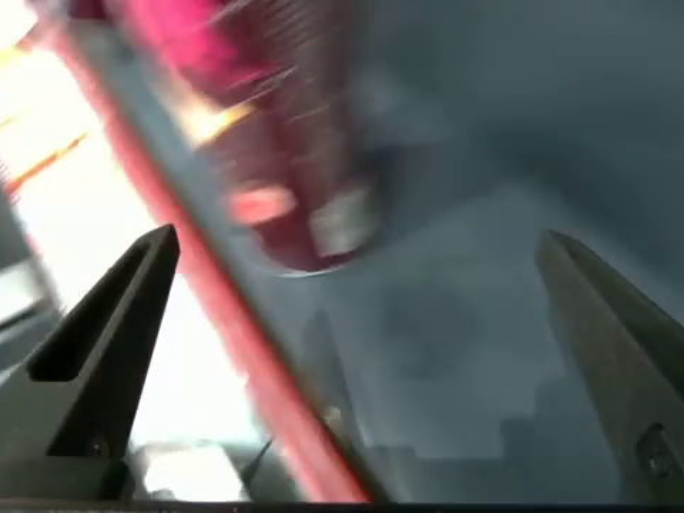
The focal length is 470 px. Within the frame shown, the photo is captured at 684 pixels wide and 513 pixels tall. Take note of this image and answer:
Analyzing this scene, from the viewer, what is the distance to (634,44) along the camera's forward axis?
0.824 ft

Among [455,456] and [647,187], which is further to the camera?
[647,187]

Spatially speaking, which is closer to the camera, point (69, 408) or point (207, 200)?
point (69, 408)

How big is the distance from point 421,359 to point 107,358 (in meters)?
0.13

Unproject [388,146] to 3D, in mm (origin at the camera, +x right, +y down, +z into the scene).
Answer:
(24, -57, 241)

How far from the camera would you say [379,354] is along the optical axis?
18.9 cm

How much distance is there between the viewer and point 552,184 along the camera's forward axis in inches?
8.48

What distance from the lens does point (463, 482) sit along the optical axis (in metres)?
0.16

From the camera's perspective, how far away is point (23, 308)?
37.9 centimetres

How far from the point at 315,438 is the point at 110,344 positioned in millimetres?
112

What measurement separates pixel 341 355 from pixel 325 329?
13 mm

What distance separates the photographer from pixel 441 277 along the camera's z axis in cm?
20.1

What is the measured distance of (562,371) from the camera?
174 millimetres

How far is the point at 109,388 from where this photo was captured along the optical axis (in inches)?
3.19

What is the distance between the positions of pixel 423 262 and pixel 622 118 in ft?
0.41

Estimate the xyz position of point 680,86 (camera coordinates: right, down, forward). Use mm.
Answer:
(167, -84, 234)

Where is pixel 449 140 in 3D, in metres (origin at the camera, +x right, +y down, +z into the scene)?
(0.054, -0.059, 0.237)

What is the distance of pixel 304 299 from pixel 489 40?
0.19 meters

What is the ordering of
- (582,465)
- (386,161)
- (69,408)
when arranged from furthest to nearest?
(386,161), (582,465), (69,408)

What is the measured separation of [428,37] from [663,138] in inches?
5.37

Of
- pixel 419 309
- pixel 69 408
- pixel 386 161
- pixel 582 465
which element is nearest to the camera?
pixel 69 408

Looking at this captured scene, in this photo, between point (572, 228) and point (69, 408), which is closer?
point (69, 408)

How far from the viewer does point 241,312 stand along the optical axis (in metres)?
0.21
